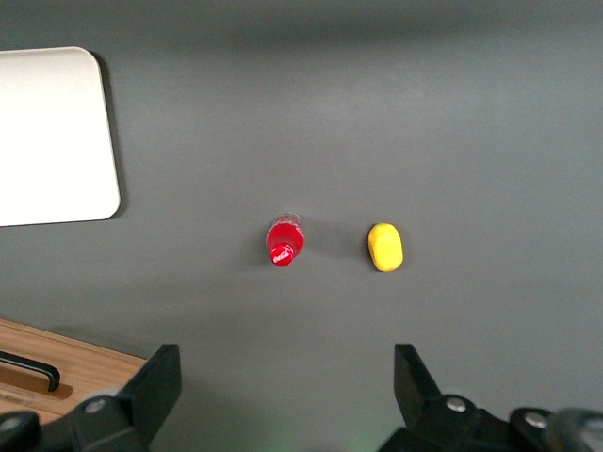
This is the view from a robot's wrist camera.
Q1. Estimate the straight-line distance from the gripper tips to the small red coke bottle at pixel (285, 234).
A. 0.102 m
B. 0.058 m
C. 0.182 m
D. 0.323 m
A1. D.

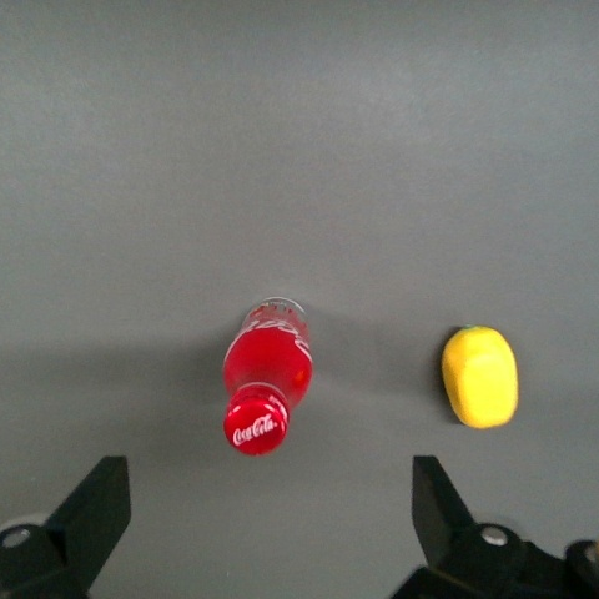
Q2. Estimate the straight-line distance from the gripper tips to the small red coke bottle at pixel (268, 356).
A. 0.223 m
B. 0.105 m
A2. B.

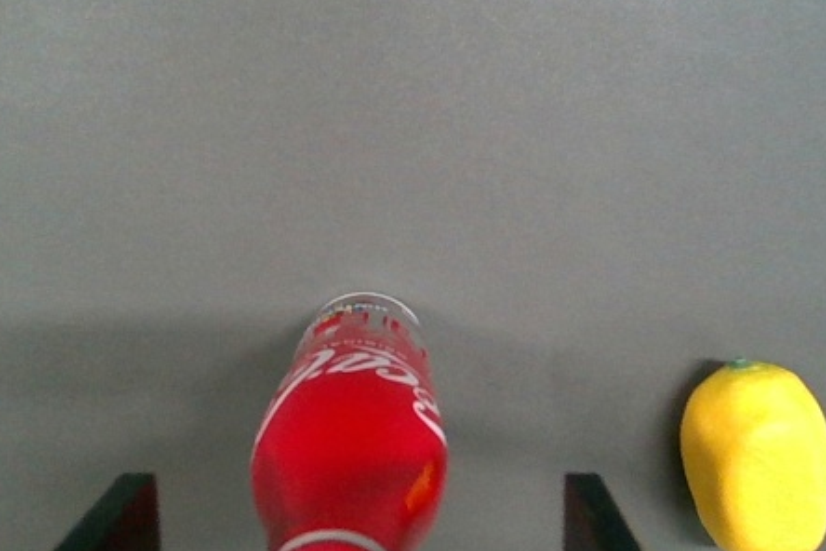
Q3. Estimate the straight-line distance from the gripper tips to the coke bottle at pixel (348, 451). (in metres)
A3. 0.010 m

